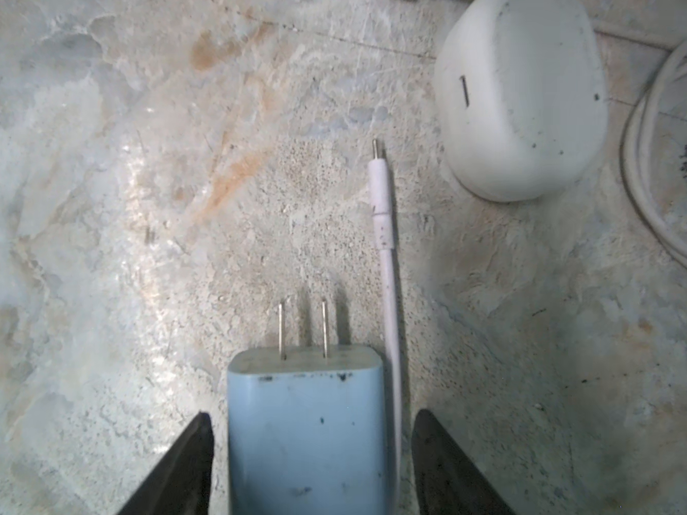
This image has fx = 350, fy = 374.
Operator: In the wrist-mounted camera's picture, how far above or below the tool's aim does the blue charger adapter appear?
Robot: down: 1 millimetre
